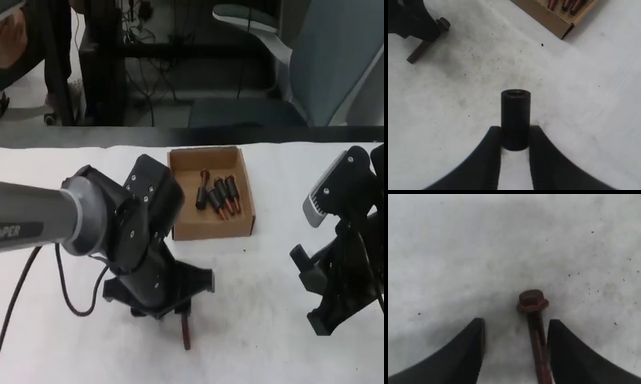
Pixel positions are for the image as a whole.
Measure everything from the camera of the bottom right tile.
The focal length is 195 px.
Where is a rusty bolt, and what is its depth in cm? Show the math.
Position in the image: (539, 344)
Edges: (532, 290), (535, 372)
Apparent span = sqrt((535 - 532)^2 + (372 - 290)^2) = 82 px
True span: about 5.9 cm
Depth = focal length * true span / apparent span = 195 * 5.9 / 82 = 14.0 cm
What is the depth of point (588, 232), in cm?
14.3
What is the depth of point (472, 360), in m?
0.101
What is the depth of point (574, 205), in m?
0.139
